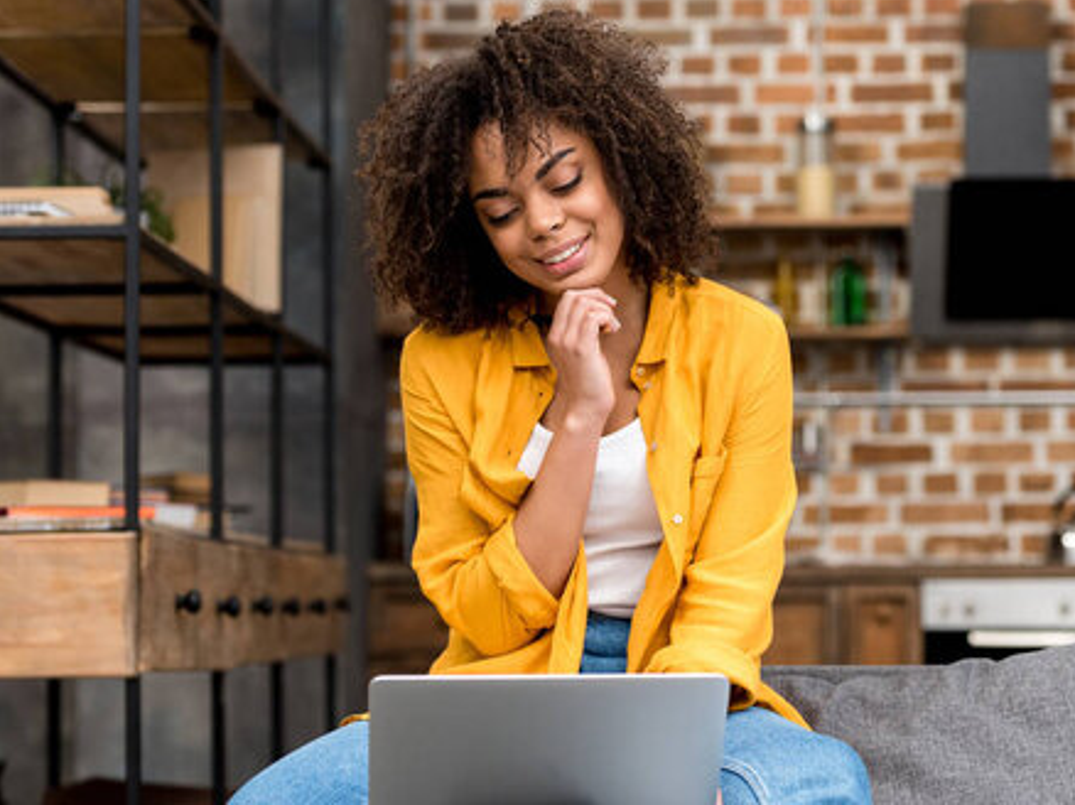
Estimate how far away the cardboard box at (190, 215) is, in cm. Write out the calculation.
Opposite edges: (264, 143), (264, 310)
Actual size ≈ 35.7 cm
Size in pixels = 310 − 143 = 167 px
Focal length ≈ 1780 px
Depth = focal length × actual size / size in pixels = 1780 × 35.7 / 167 = 380.5 cm
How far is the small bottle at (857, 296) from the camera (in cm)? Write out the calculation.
Opposite edges: (857, 261), (856, 325)
Actual size ≈ 18.6 cm
Size in pixels = √((857 − 856)² + (325 − 261)²) = 64 px
Depth = focal length × actual size / size in pixels = 1780 × 18.6 / 64 = 517.3 cm
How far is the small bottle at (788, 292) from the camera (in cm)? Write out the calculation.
Opposite edges: (788, 258), (788, 326)
Actual size ≈ 19.7 cm
Size in pixels = 326 − 258 = 68 px
Depth = focal length × actual size / size in pixels = 1780 × 19.7 / 68 = 515.7 cm
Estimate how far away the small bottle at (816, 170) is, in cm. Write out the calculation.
Opposite edges: (816, 107), (815, 219)
Actual size ≈ 32.6 cm
Size in pixels = √((816 − 815)² + (219 − 107)²) = 112 px
Depth = focal length × actual size / size in pixels = 1780 × 32.6 / 112 = 518.1 cm
